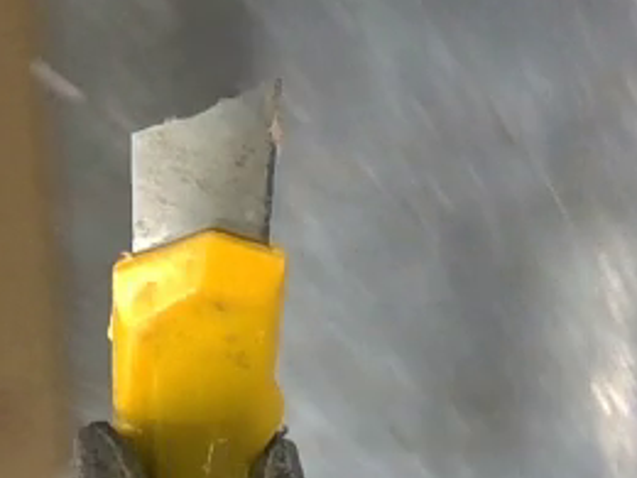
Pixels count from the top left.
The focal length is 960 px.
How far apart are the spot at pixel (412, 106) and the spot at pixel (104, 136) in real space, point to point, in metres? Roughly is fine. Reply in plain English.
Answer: The estimated distance from the spot at pixel (104, 136) to the spot at pixel (412, 106) is 0.09 metres.
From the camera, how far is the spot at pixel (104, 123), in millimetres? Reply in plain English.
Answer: The estimated depth of the spot at pixel (104, 123) from the camera is 293 millimetres.
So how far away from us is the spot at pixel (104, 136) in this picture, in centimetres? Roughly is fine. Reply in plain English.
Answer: Measured from the camera, the spot at pixel (104, 136) is 29 centimetres away.
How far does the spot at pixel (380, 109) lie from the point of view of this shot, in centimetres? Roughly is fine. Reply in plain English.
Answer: The camera sees the spot at pixel (380, 109) at a depth of 28 centimetres.
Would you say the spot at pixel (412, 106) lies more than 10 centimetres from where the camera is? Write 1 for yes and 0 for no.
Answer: 1
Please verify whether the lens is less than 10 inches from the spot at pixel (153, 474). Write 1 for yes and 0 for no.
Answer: 1
